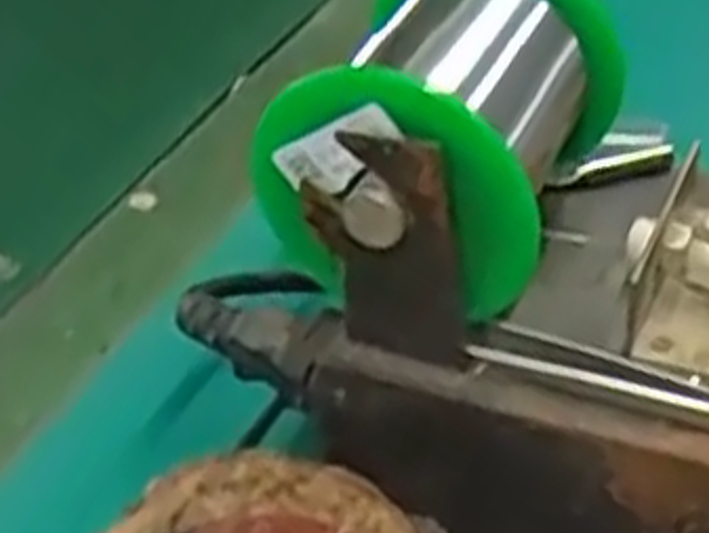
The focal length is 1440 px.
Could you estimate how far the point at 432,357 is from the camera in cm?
34.4

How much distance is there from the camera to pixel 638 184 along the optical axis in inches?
15.75

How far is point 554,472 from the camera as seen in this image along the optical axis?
33.9 centimetres

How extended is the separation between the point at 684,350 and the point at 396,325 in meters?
0.070

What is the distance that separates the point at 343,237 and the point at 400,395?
43 mm

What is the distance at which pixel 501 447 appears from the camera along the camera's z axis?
34.1 cm

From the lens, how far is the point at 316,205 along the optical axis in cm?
32.8

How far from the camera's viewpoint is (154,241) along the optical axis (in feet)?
1.623

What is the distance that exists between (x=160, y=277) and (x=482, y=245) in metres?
0.171

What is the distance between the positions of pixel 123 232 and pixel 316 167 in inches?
7.33

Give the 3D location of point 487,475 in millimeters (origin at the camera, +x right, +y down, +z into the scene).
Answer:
(32, 51, 349)

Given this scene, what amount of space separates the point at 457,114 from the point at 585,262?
81 millimetres

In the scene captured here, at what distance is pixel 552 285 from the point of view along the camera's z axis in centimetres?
37.5

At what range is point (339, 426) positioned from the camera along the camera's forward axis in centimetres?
36.0

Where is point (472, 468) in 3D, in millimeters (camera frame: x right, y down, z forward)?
(29, 49, 350)

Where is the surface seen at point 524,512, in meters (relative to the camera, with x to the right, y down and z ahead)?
(0.042, 0.060, 0.352)

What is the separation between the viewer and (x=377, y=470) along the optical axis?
1.201 feet
